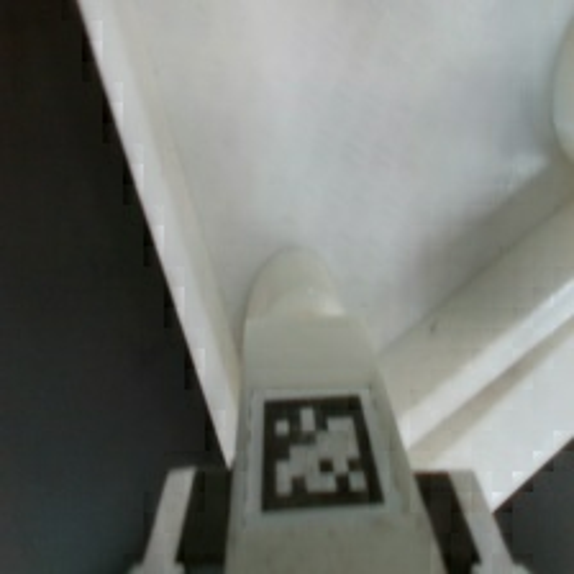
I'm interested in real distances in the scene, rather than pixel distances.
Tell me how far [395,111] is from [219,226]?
0.233 feet

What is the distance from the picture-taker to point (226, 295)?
0.154 meters

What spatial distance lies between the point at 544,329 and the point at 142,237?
0.494ft

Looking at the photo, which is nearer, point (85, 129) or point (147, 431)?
point (85, 129)

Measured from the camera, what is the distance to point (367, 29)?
14.6 cm

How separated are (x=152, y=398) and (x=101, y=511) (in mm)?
34

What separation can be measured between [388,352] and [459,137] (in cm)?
5.5

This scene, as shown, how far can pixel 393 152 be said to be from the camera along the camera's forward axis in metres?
0.156

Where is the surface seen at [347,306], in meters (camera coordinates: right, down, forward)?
(0.023, 0.005, 0.163)

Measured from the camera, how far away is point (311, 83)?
0.481 ft

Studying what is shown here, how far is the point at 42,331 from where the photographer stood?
0.480 feet

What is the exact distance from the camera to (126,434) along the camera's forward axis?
157 millimetres

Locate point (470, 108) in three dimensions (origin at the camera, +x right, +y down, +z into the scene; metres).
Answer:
(0.069, -0.038, 0.157)

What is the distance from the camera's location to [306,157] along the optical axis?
0.151m

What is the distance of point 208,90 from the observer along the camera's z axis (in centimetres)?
14.2

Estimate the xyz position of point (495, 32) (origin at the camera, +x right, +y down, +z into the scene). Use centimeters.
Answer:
(7.7, -5.3, 15.2)

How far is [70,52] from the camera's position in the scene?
0.133 metres

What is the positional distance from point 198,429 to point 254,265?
4.4 centimetres
